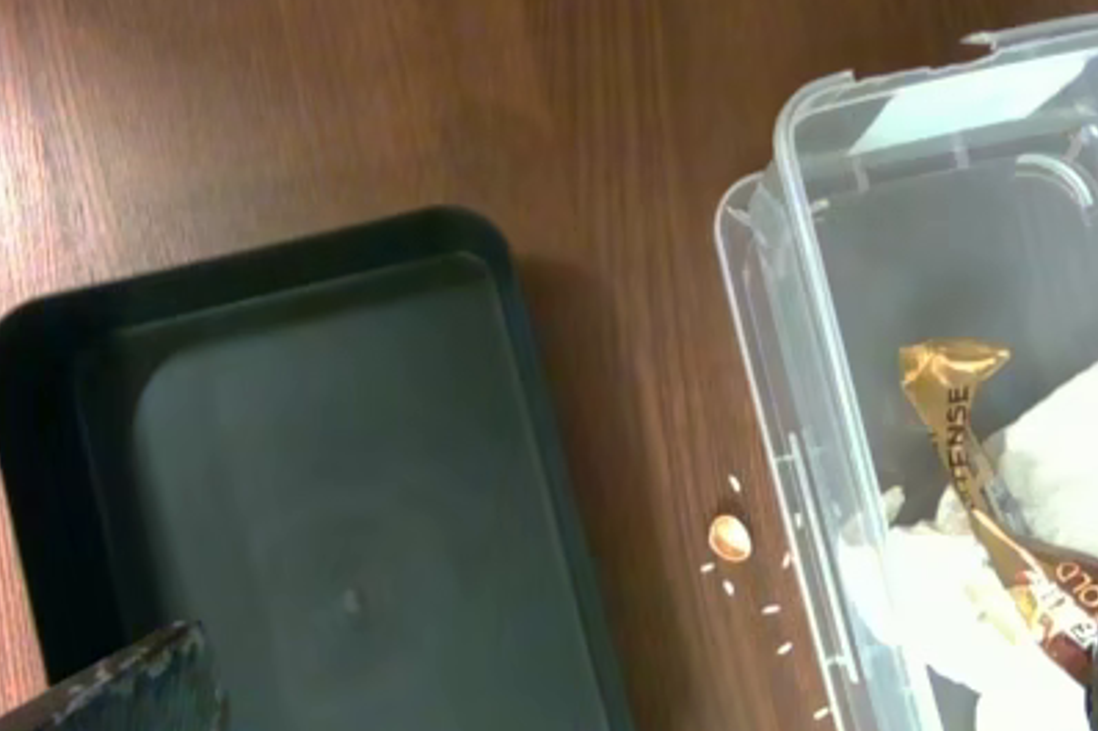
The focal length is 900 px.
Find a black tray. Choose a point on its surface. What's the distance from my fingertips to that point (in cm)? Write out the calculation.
Where the fingertips would meet: at (656, 668), depth ≈ 9.5 cm
Black tray: at (271, 415), depth ≈ 35.2 cm
Ahead = object depth - fingertip depth = 35.2 - 9.5 = 25.7 cm
Right of the fingertips ≈ -15.4 cm
Down from the fingertips ≈ -0.8 cm
Total distance = √(ahead² + right² + down²) = √(25.7² + (-15.4)² + (-0.8)²) = 30.0 cm
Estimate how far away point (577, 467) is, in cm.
36.8
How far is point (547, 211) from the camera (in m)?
0.377
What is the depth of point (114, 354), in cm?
34.7
